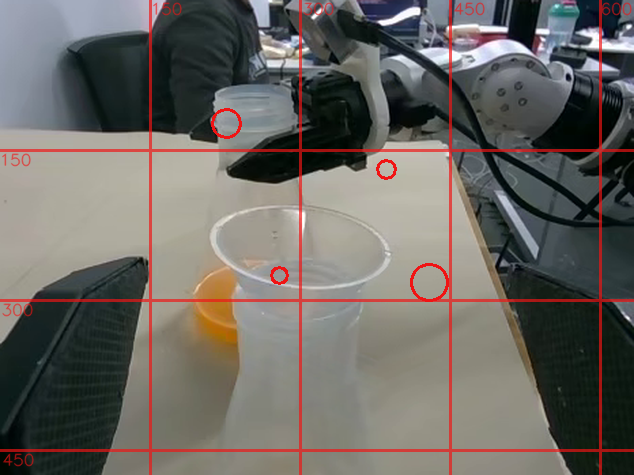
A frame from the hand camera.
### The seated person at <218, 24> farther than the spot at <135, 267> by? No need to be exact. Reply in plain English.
Roughly 0.79 m.

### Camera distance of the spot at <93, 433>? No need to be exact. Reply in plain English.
Maybe 0.07 m.

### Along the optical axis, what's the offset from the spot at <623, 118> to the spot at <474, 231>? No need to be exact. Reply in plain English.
The gap is 0.09 m.

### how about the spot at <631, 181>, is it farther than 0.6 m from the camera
No.

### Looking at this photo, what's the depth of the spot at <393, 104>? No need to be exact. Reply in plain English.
Estimated at 0.35 m.

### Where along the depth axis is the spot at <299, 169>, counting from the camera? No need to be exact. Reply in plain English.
Close to 0.32 m.

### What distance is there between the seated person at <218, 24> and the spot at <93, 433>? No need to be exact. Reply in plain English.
0.90 m

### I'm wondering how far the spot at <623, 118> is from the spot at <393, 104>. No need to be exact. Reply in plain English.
Best guess: 0.15 m.

